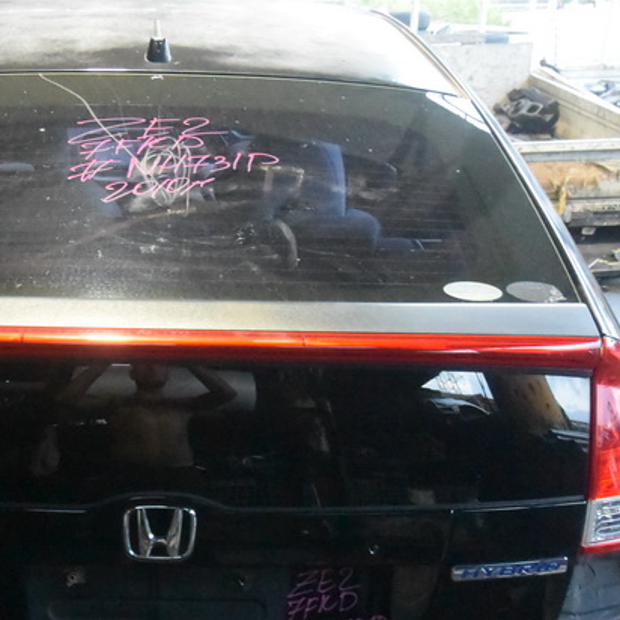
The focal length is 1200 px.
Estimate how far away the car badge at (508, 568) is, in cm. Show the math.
Opposite edges: (449, 574), (568, 565)
Physical size: about 15.1 cm
Size in the image = sqrt((568 - 449)^2 + (574 - 565)^2) = 119 px
Depth = focal length * physical size / size in the image = 1200 * 15.1 / 119 = 152.3 cm
